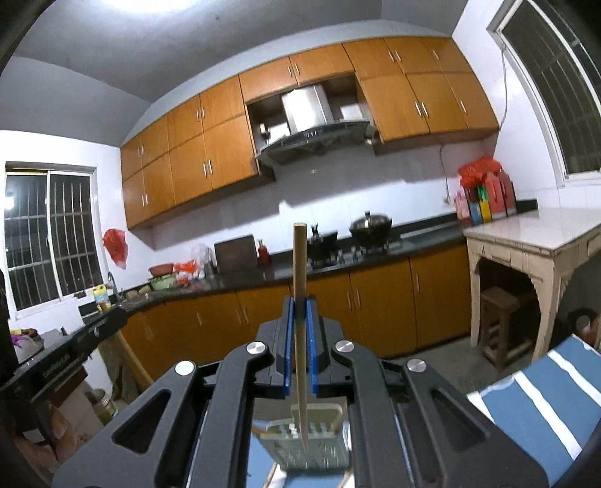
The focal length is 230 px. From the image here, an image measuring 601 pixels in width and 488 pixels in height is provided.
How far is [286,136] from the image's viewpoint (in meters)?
1.477

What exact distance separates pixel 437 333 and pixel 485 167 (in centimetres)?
139.1

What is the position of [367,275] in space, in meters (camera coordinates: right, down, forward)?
(0.407, 0.195, 1.359)

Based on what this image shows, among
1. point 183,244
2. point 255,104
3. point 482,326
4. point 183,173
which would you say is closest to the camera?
point 482,326

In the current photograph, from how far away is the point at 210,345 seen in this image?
167.1 centimetres

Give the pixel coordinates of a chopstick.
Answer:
(299, 285)

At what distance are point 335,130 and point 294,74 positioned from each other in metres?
0.654

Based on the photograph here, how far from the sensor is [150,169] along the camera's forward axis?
6.134 feet

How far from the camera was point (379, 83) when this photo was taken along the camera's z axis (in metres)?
1.380

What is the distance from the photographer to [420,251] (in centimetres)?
127.3

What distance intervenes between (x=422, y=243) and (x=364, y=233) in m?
0.406

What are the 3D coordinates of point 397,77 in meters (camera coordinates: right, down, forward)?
(0.753, -1.291, 1.342)

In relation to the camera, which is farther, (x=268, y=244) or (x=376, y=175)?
(x=268, y=244)

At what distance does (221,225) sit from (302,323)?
7.221 feet

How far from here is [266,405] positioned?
1.220m

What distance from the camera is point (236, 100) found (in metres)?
1.612

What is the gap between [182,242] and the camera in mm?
2291

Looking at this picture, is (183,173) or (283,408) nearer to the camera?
(283,408)
